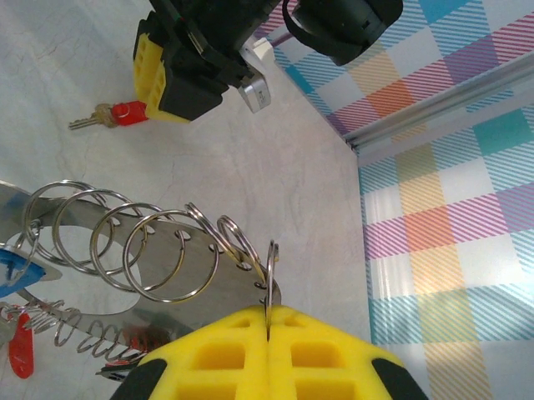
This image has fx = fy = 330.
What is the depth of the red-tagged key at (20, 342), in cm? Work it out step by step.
Real size ≈ 4.0 cm
Edge pixels: (19, 316), (22, 378)
Apparent size = √((22 − 19)² + (378 − 316)²) = 62 px
Distance = focal length × real size ÷ apparent size = 330 × 4.0 ÷ 62 = 21.3 cm
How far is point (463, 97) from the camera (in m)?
0.736
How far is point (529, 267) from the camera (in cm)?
53.1
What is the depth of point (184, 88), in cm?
26.1
